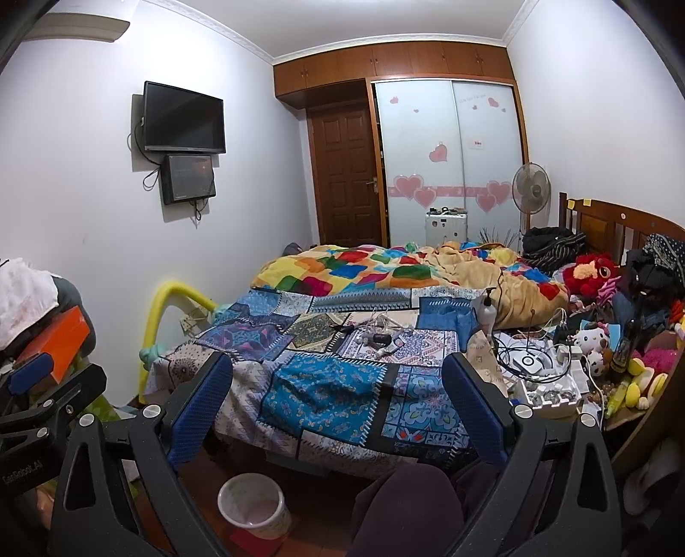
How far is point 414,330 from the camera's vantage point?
0.723m

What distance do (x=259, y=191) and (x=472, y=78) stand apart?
93.33 inches

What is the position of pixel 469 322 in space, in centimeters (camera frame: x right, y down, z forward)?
(42.8, 12.4, 75.3)

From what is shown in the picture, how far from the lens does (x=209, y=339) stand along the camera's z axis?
0.711m

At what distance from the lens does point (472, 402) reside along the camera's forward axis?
9.0 centimetres

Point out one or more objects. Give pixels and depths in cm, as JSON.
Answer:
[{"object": "blue patchwork quilt", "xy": [326, 386], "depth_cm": 56.4}, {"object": "bright multicoloured blanket", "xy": [363, 270], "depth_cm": 120.4}, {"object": "brown wooden door", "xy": [346, 176], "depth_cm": 305.3}, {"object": "wall-mounted black television", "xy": [184, 118], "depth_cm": 115.8}]

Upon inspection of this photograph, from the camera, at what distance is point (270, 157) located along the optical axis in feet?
7.650

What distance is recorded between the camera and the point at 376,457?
0.467m

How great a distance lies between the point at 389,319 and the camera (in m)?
0.746

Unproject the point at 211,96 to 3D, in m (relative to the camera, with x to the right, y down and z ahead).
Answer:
(-0.839, -1.276, 1.318)

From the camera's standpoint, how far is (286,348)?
28.25 inches

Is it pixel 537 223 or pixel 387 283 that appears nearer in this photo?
pixel 387 283

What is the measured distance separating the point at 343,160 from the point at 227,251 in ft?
6.399

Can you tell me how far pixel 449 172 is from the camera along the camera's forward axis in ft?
7.142

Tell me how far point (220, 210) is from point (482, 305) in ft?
5.631

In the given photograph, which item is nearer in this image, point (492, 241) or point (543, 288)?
point (543, 288)

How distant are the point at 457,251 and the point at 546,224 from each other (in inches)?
47.88
